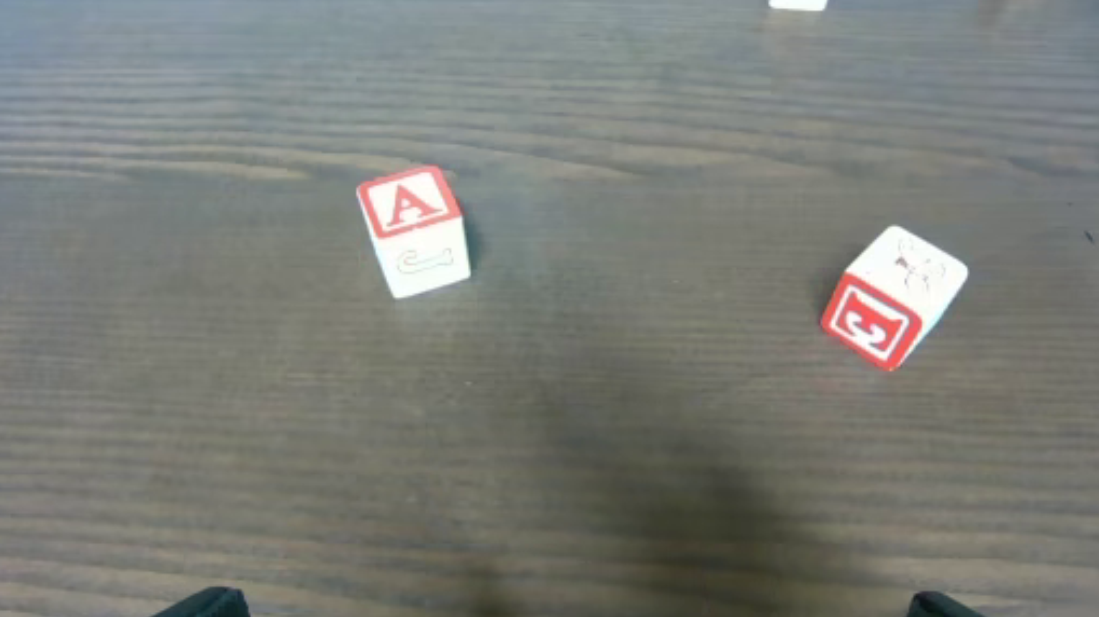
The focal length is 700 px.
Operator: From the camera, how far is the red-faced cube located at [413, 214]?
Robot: Depth: 23.6 cm.
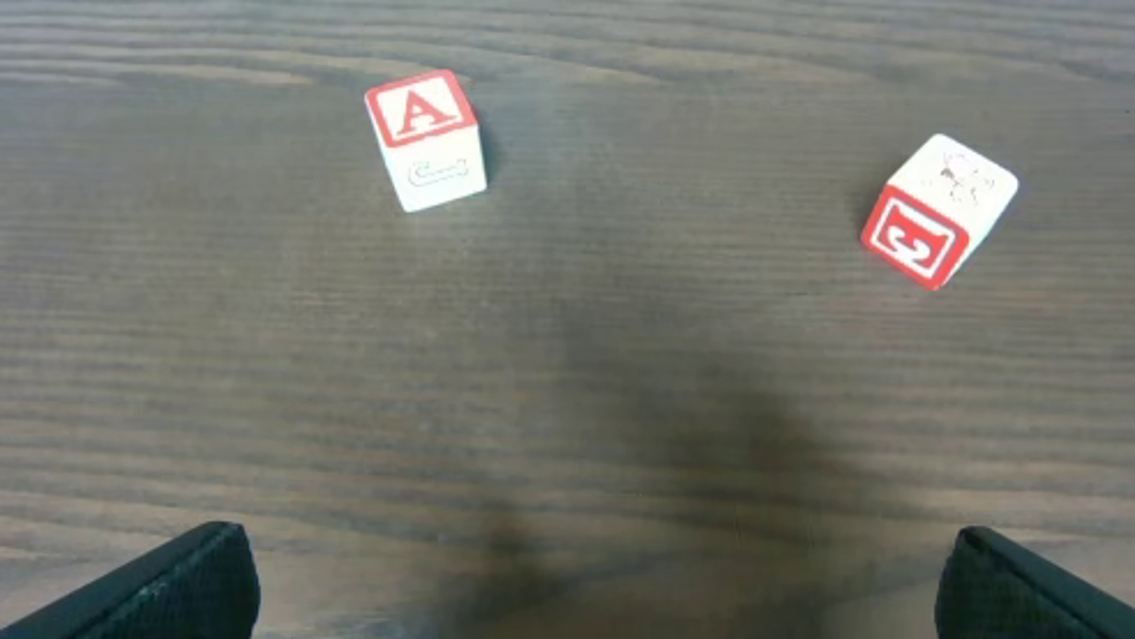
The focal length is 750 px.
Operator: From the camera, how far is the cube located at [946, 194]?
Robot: Depth: 22.1 cm.
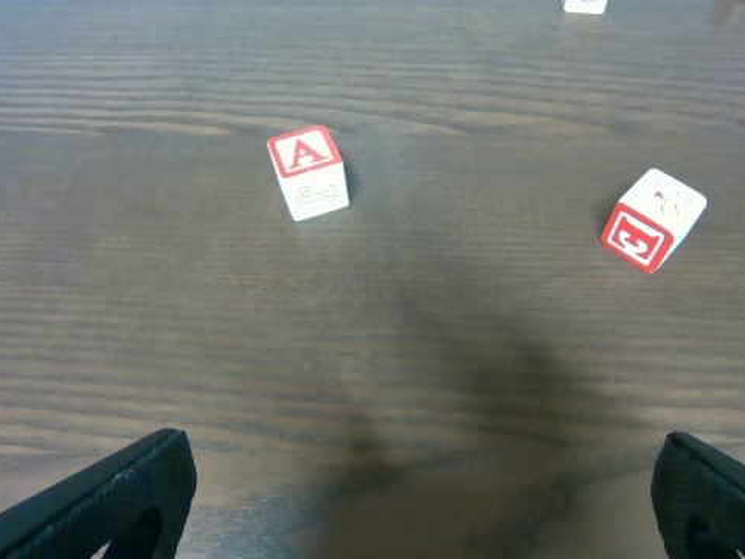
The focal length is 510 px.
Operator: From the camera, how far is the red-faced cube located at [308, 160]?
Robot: Depth: 23.5 cm.
